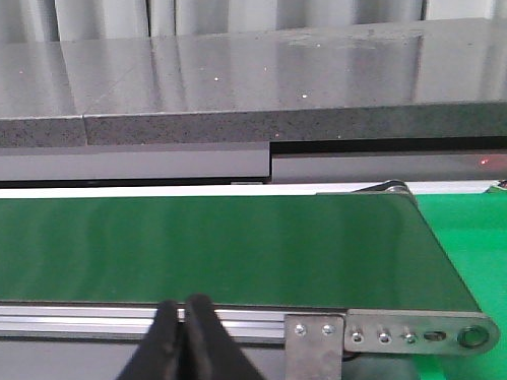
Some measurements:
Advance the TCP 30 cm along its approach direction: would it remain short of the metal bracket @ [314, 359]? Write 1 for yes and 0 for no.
0
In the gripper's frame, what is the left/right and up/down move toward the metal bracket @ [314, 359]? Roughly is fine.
The sideways and vertical offset from the gripper's axis to the metal bracket @ [314, 359] is 7 cm right and 11 cm down.
